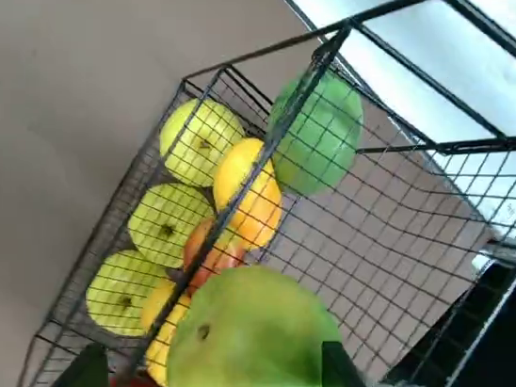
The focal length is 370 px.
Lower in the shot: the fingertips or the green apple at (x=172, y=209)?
The fingertips are lower in the shot.
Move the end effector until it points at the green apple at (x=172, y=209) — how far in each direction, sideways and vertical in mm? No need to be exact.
Approximately 73 millimeters left and 28 millimeters up.
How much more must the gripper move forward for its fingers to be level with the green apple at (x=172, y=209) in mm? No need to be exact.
The green apple at (x=172, y=209): 302 millimeters.
